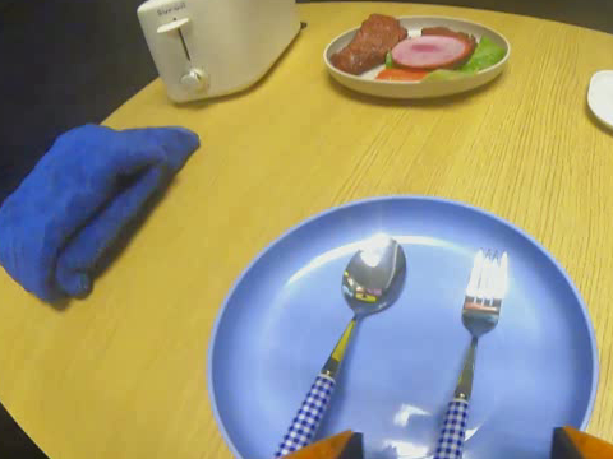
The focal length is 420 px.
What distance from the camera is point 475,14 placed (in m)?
0.544

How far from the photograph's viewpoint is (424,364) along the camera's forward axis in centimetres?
20.6

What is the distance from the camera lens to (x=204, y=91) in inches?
18.52

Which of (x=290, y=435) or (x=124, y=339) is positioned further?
(x=124, y=339)

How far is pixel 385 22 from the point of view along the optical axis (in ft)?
1.544

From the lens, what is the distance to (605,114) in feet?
1.032

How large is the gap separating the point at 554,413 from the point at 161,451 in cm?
23.3

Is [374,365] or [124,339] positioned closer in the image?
[374,365]

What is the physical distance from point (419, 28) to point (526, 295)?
0.458 metres

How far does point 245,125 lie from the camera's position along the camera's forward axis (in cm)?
42.6

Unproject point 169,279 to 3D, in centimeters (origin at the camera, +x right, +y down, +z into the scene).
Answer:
(-10.7, 3.9, 30.7)

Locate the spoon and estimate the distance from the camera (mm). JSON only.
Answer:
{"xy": [351, 333], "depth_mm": 229}

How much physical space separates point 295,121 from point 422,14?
358 millimetres

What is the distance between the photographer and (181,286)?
0.980 feet

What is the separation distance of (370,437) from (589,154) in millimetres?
303

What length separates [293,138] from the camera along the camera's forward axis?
38.8 cm

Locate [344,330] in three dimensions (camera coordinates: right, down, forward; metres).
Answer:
(0.020, 0.065, 0.230)

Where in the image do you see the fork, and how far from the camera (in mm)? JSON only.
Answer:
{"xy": [462, 398], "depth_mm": 176}

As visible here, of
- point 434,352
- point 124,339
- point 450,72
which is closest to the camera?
point 434,352
